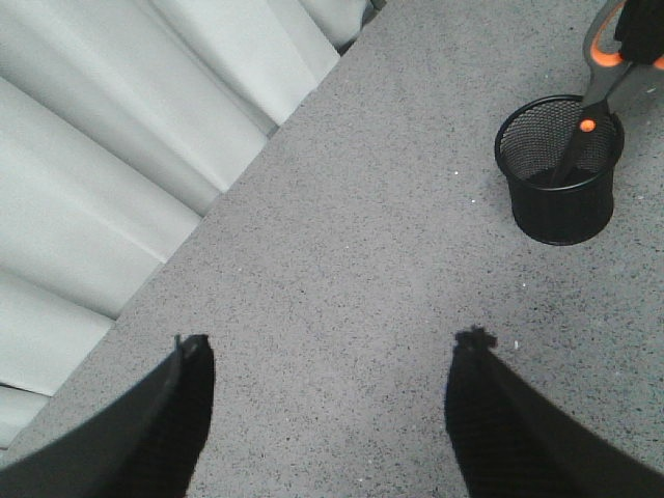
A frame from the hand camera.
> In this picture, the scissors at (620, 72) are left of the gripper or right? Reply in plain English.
right
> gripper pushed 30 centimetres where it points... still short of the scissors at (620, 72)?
No.
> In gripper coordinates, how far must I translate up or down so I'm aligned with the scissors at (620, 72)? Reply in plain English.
It's 4.9 centimetres up.
